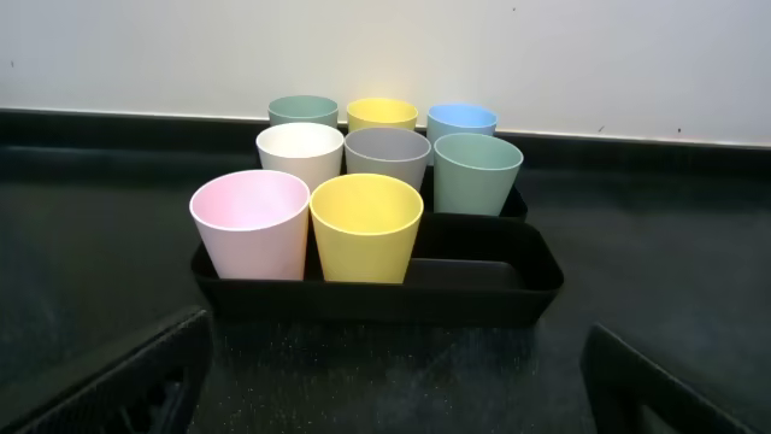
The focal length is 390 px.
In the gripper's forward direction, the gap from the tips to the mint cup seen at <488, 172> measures 9.2 in.
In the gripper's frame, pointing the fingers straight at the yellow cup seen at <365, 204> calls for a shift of 0.8 in left and 1.9 in down.
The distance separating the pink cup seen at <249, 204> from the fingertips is 8.6 in.
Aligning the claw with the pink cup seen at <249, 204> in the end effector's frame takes 4.2 in left and 1.8 in down.
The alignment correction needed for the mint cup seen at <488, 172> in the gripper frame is 2.9 in right and 1.3 in down.
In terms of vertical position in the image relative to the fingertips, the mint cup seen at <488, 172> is further up.
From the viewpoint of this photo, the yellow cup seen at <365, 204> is 11.6 in away.
